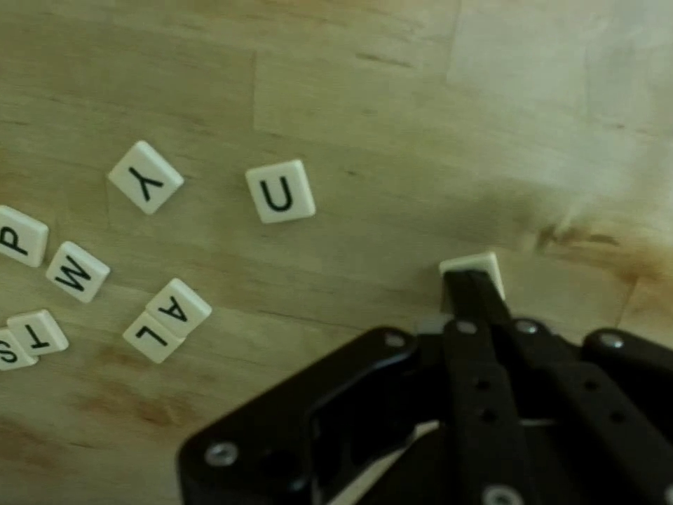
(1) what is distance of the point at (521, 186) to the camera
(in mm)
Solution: 155 millimeters
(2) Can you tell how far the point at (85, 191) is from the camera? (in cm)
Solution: 18.8 centimeters
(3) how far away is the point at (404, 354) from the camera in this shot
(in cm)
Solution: 11.5 centimeters
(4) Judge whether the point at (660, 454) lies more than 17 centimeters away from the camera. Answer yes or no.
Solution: no
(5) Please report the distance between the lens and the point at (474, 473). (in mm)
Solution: 71 millimeters
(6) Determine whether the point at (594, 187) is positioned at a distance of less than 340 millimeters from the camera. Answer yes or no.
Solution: yes
